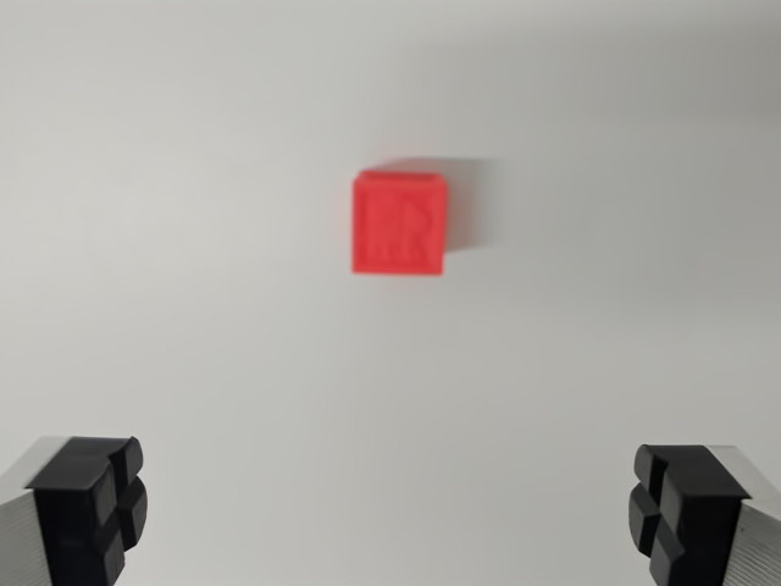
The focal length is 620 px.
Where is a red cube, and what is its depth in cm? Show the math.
Pixel: (399, 208)
Edge pixels: (354, 221), (444, 224)
Size in the image = √((444 - 354)² + (224 - 221)²) = 90 px
True size ≈ 5.2 cm
Distance from the camera = focal length × true size / size in the image = 620 × 5.2 / 90 = 35.8 cm
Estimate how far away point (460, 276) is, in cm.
41.6
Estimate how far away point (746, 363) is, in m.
0.432
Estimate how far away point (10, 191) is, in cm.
40.2
